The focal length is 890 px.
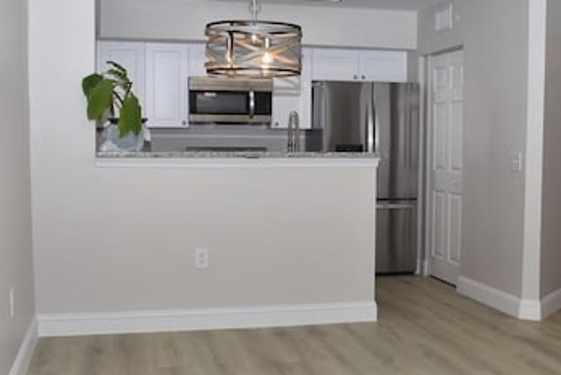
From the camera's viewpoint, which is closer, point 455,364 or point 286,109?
point 455,364

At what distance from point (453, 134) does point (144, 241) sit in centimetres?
293

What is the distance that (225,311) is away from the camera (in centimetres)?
557

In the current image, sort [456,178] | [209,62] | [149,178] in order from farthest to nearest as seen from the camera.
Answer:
[456,178] → [149,178] → [209,62]

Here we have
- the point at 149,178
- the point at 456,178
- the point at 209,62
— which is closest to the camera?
the point at 209,62

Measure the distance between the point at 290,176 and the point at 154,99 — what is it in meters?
2.45

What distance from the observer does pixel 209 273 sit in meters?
5.54

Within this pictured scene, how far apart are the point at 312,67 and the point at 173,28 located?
4.07 ft

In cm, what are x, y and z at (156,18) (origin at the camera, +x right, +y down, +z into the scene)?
(-100, -137, 744)

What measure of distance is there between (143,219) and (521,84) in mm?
2604

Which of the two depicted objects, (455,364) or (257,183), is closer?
(455,364)

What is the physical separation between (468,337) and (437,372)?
34.5 inches

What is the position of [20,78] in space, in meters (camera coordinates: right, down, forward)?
(-1.35, -0.57, 4.85)

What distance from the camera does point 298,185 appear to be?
18.5 feet

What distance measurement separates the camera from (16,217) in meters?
4.55

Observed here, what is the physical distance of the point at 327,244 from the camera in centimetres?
569

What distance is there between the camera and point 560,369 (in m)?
4.53

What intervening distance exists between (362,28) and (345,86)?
0.54m

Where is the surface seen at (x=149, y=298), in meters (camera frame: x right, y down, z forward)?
(-0.78, 0.67, 5.47)

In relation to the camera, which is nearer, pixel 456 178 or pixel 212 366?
pixel 212 366

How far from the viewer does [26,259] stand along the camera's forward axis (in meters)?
4.93

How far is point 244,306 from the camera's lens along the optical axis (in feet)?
18.4

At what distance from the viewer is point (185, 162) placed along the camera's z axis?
548 centimetres
